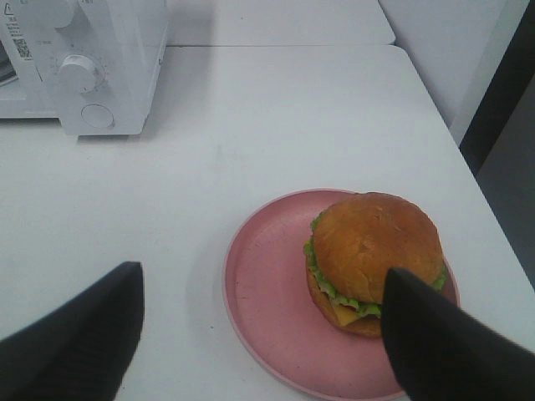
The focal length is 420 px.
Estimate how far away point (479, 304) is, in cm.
38.8
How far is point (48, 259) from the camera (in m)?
0.42
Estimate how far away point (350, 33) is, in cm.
73.1
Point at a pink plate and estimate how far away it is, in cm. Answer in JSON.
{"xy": [267, 301], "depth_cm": 38.0}
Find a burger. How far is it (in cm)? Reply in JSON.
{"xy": [375, 258], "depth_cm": 31.0}
